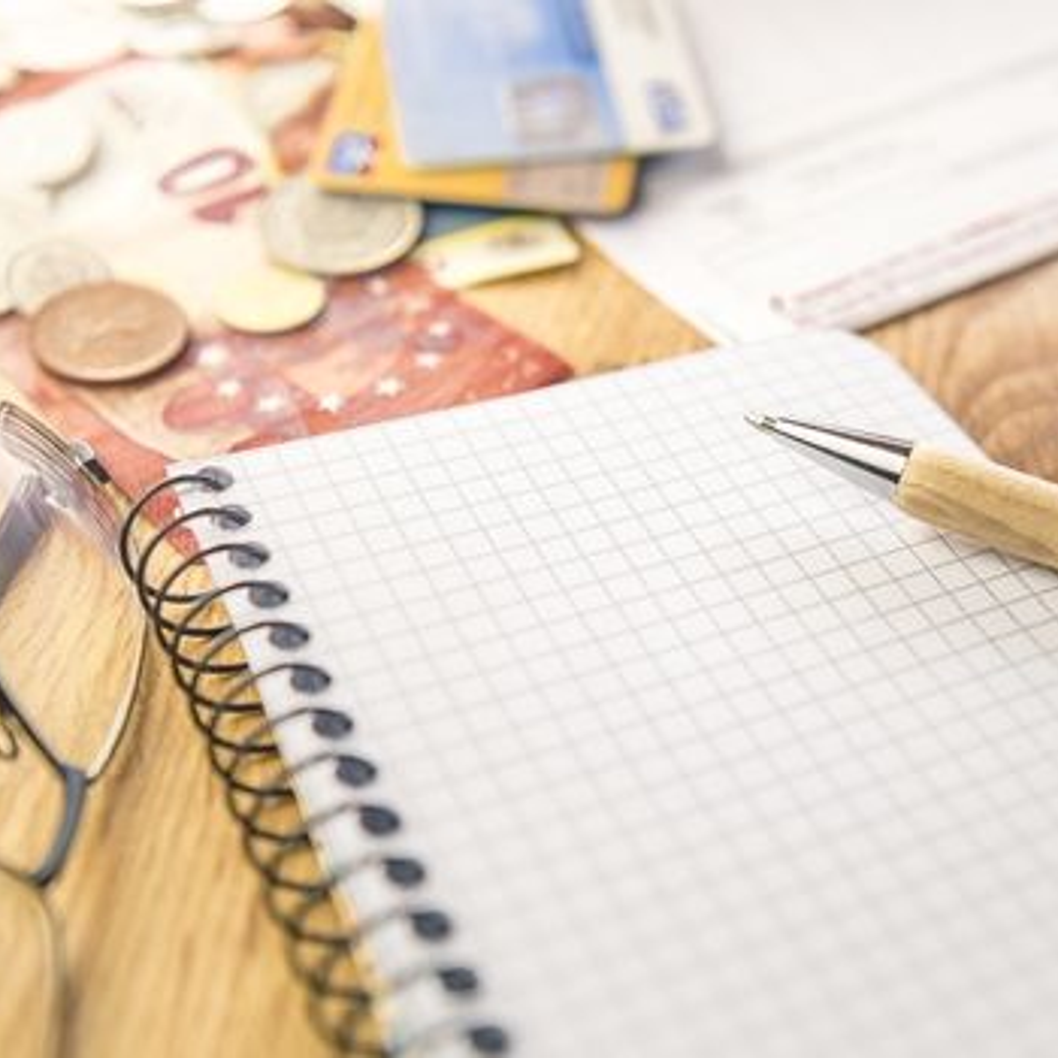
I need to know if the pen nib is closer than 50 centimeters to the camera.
Yes.
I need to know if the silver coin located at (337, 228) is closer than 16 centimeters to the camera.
No.
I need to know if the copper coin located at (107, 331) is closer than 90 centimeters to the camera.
Yes.
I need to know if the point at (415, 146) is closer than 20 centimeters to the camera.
No.
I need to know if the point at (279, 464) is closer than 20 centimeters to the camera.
No.
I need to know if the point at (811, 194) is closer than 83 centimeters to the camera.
Yes.
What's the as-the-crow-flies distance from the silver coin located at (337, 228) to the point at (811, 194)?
6.8 centimeters.
